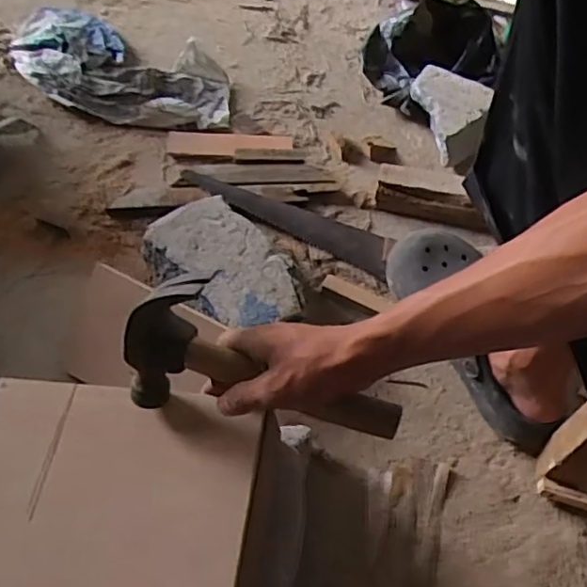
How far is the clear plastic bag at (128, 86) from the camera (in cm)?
92.7
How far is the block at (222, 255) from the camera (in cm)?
73.6
